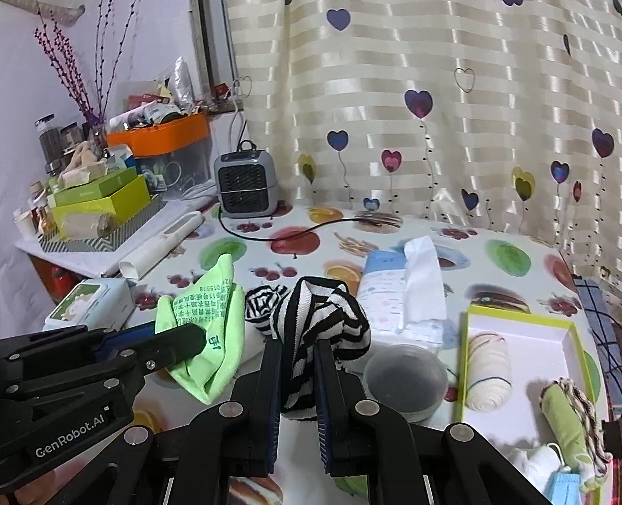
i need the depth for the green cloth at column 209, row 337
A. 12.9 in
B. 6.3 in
B.

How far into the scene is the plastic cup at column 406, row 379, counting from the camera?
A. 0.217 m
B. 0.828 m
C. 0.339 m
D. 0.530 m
A.

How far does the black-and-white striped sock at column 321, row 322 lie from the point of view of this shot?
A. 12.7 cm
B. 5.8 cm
A.

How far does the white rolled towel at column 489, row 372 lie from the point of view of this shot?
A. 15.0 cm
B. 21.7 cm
B.

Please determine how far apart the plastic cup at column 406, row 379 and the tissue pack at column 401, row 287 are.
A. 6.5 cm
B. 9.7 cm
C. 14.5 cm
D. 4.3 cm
B.

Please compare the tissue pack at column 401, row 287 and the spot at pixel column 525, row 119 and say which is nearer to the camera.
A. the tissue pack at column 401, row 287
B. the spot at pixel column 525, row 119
A.

